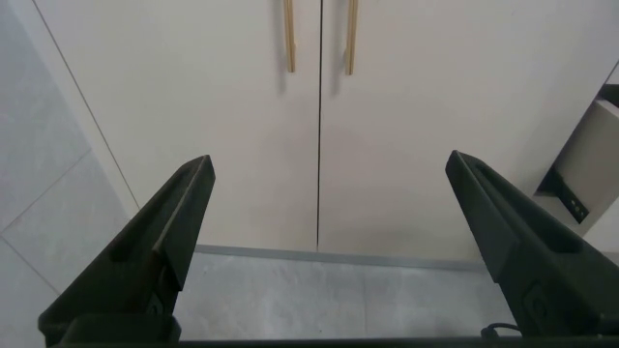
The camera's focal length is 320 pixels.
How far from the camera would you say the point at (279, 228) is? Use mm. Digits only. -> 688
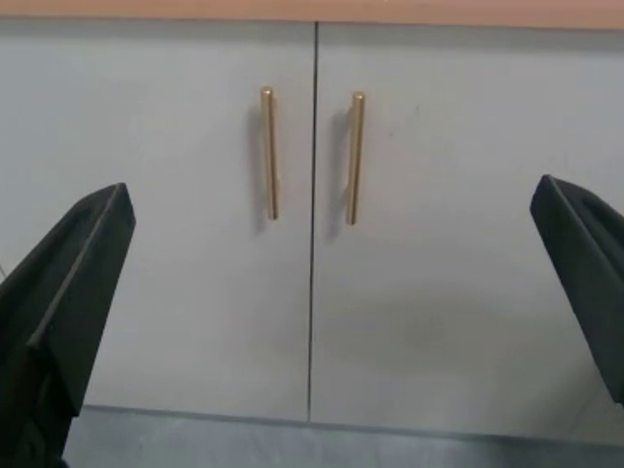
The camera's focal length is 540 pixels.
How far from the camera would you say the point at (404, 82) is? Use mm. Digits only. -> 469
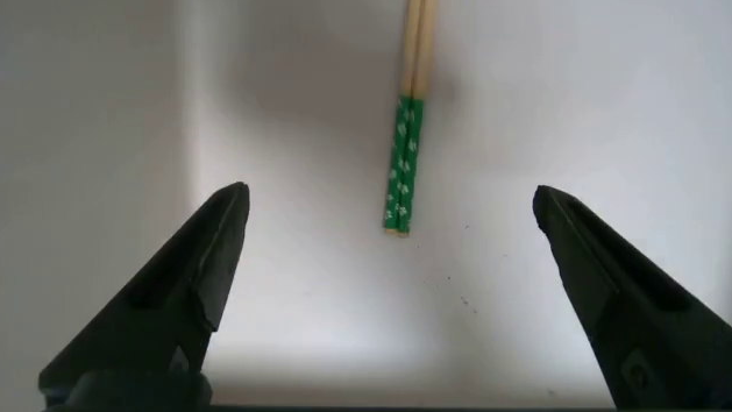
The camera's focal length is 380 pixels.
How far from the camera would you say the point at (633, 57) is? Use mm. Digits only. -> 209
